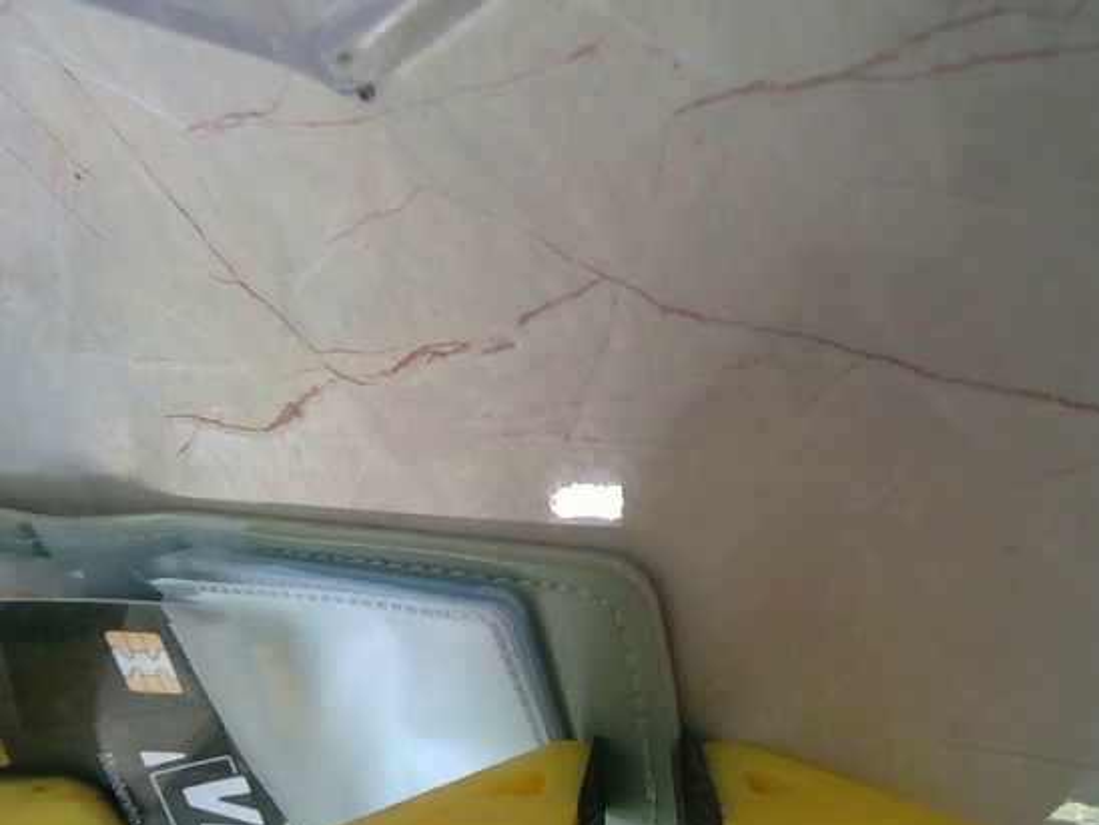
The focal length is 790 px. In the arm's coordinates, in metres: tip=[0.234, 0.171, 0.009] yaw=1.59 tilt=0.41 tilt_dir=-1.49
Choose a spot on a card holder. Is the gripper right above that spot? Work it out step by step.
Card holder: pixel (602, 603)
Where the gripper would land: (644, 781)
Offset right in the image ≈ -0.005 m
Offset up in the image ≈ 0.024 m
Image right, in the arm's axes = (cos(yaw), sin(yaw)) = (cos(1.59), sin(1.59)) = (-0.019, 1.000)
Image up, in the arm's axes = (-sin(yaw), cos(yaw)) = (-1.000, -0.019)
Move = offset right * image right + offset up * image up = -0.005 * (-0.019, 1.000) + 0.024 * (-1.000, -0.019) = (-0.024, -0.005) m
Goal = tip + move = (0.234, 0.171) + (-0.024, -0.005) = (0.210, 0.166) m
Distance to move = sqrt((-0.024)^2 + (-0.005)^2) = 0.025 m
Lined up (within 0.02 m)? 0.025 >= 0.02, so no
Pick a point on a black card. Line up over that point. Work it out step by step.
Black card: pixel (121, 741)
Where the gripper would land: (644, 781)
Offset right in the image ≈ -0.081 m
Offset up in the image ≈ -0.014 m (measured parallel to the ground, though from here the point appears above the landing spot)
Image right, in the arm's axes = (cos(yaw), sin(yaw)) = (cos(1.59), sin(1.59)) = (-0.019, 1.000)
Image up, in the arm's axes = (-sin(yaw), cos(yaw)) = (-1.000, -0.019)
Move = offset right * image right + offset up * image up = -0.081 * (-0.019, 1.000) + (-0.014) * (-1.000, -0.019) = (0.016, -0.081) m
Goal = tip + move = (0.234, 0.171) + (0.016, -0.081) = (0.250, 0.090) m
Distance to move = sqrt(0.016^2 + (-0.081)^2) = 0.083 m
Lined up before moving (within 0.02 m)? 0.083 >= 0.02, so no
